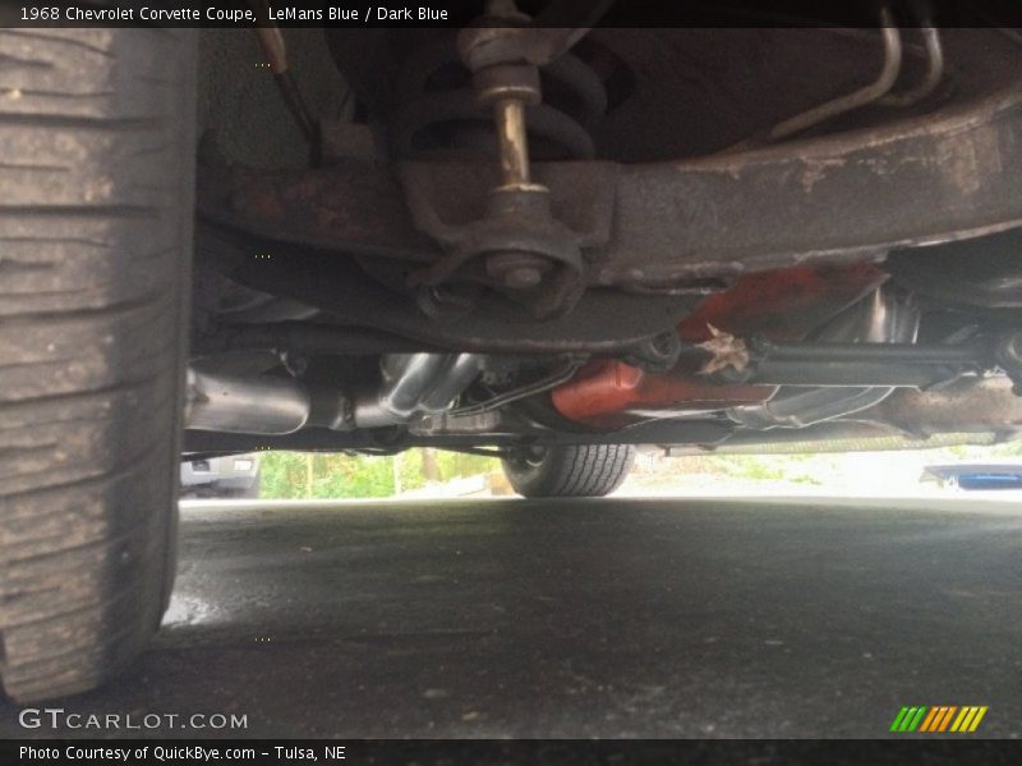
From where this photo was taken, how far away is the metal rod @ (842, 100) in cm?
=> Roughly 83 centimeters.
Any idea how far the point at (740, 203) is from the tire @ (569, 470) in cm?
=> Roughly 159 centimeters.
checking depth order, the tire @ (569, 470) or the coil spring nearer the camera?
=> The coil spring.
